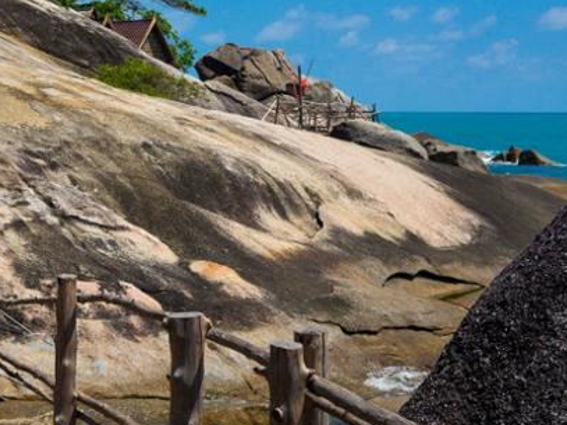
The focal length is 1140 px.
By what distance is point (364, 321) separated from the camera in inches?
844

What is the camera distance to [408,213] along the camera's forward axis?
28543 mm

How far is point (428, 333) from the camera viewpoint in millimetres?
22211

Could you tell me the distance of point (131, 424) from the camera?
5.92m

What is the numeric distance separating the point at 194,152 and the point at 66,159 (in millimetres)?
3564

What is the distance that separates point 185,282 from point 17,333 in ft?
12.4

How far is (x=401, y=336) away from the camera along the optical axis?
21.7 meters

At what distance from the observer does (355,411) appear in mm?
4057

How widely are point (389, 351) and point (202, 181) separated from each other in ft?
17.2

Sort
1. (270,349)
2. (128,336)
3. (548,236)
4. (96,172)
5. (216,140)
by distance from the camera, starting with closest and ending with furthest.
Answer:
(270,349), (548,236), (128,336), (96,172), (216,140)

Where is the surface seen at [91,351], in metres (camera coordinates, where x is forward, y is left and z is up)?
(16.71, 2.85, -2.07)

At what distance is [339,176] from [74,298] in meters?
21.9

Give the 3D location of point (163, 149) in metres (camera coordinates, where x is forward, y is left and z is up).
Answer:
(23.43, 2.46, 1.30)

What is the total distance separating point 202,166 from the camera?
931 inches

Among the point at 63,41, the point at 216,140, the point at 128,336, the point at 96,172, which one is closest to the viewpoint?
the point at 128,336

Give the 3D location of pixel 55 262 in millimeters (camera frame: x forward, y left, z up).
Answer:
(18405, 3737, -817)

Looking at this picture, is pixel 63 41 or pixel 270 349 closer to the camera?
pixel 270 349

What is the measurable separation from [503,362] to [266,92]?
2099 inches

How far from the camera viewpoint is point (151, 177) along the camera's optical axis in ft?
73.3

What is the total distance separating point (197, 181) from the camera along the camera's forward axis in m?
23.2

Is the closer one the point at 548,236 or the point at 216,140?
the point at 548,236

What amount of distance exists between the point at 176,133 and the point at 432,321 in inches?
266
